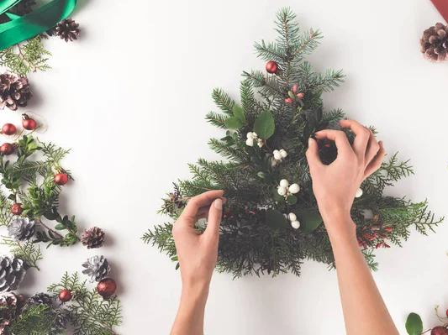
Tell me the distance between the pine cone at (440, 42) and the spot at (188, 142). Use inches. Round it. 15 inches or so.
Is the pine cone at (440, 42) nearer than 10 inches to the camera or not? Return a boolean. False
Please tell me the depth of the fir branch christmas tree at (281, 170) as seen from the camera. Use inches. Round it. Estimated at 23 inches.
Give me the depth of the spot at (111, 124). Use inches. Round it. Approximately 25 inches.
